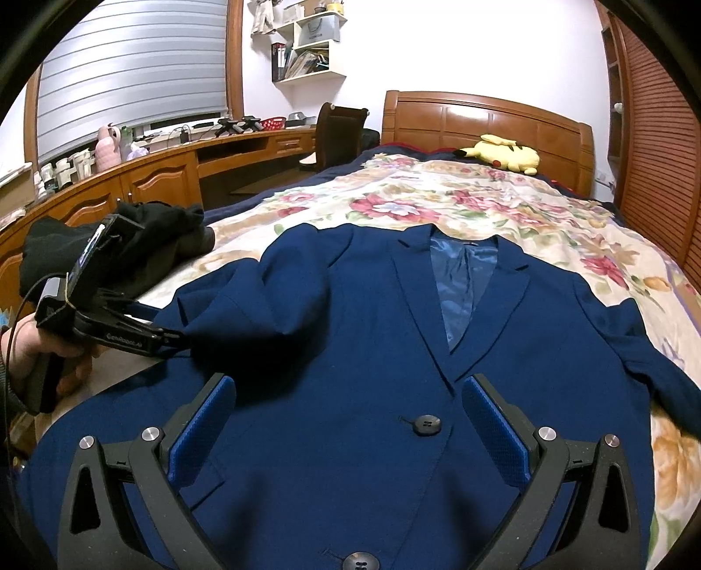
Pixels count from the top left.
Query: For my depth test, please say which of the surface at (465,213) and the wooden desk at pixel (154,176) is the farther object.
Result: The wooden desk at pixel (154,176)
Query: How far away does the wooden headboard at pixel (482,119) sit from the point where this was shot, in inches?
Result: Around 50.6in
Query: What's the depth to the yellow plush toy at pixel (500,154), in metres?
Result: Around 1.200m
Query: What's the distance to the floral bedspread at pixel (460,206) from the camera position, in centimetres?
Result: Around 71.2cm
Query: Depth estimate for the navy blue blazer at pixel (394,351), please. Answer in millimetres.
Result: Around 241mm
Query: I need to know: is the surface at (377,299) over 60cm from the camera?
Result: No
